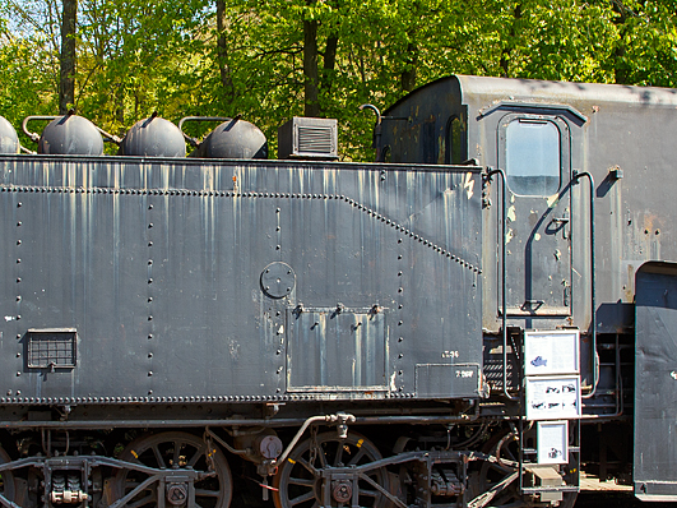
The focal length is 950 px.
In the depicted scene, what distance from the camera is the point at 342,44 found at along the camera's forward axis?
1351cm

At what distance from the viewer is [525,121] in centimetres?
778

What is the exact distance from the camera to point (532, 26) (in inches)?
482

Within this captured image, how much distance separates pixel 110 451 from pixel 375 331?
7.32ft

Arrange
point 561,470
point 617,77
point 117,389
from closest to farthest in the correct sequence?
1. point 117,389
2. point 561,470
3. point 617,77

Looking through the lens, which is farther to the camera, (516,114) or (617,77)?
(617,77)

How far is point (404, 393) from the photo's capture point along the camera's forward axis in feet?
23.6

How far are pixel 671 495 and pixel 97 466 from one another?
177 inches

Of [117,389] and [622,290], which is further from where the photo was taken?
[622,290]

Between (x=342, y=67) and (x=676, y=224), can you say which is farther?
(x=342, y=67)

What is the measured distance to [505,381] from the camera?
7.57m

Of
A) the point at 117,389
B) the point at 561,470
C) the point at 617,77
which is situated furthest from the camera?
the point at 617,77

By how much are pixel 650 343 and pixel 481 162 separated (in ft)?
6.38

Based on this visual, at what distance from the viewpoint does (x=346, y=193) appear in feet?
23.5

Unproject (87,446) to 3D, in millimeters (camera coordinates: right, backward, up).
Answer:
(-1911, -6990, -1462)

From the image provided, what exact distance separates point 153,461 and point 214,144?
8.30 feet

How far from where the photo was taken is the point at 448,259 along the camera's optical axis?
739cm

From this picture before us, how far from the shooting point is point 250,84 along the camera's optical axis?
13.7 meters

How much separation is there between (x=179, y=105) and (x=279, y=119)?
2.26 metres

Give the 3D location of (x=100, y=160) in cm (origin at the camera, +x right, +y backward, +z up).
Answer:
(-171, -664, 67)

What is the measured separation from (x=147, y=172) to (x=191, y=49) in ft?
23.4

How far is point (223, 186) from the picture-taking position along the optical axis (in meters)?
6.88

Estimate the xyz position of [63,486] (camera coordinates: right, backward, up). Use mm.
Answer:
(-2060, -6849, -1745)
